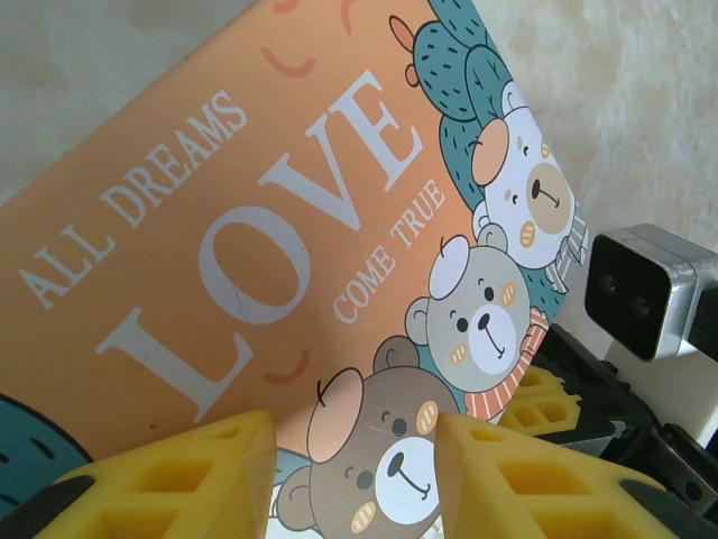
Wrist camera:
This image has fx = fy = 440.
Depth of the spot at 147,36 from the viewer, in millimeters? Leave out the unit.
143
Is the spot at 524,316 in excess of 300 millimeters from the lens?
no
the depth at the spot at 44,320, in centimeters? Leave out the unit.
7.1
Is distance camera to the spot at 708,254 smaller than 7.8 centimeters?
no
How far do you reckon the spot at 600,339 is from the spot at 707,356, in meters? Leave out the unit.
0.156
